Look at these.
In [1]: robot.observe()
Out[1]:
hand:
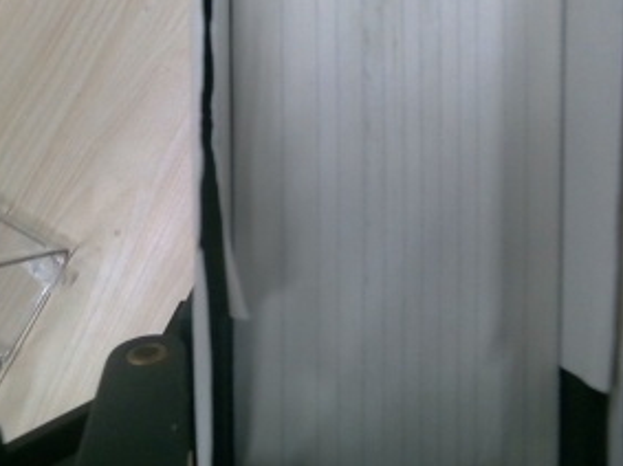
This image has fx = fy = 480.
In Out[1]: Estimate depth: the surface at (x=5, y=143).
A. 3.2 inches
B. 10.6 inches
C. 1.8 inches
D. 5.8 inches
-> B
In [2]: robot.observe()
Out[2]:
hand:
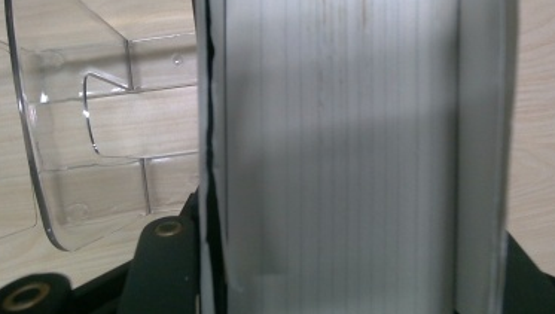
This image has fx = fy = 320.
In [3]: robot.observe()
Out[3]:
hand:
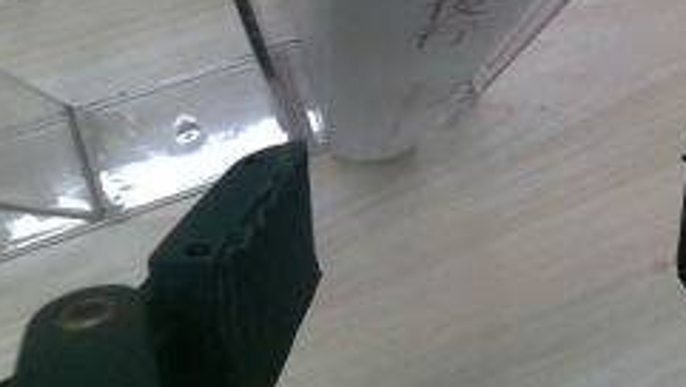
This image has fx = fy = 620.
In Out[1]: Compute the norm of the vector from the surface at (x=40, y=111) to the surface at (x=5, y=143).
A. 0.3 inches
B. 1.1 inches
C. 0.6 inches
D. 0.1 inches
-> B
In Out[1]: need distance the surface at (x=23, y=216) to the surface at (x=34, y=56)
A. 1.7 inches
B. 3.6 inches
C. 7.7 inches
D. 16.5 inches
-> B
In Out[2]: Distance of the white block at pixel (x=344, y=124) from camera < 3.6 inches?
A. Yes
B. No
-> A
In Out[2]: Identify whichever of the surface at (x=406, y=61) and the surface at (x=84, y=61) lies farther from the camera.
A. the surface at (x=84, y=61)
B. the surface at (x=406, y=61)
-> A
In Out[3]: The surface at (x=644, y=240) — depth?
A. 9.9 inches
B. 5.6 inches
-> A
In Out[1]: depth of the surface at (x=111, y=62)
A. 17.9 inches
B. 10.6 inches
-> B
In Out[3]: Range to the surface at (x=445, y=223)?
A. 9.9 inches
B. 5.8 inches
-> A
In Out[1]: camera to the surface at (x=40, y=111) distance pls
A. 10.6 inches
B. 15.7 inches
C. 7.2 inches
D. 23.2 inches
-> A
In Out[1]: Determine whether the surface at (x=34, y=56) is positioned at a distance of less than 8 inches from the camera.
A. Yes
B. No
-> B
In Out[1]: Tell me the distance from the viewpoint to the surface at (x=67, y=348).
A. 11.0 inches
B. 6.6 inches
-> A
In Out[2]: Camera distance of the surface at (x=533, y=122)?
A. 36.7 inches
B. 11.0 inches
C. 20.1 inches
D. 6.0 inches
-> B
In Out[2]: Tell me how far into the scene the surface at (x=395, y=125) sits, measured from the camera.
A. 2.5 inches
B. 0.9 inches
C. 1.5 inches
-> A
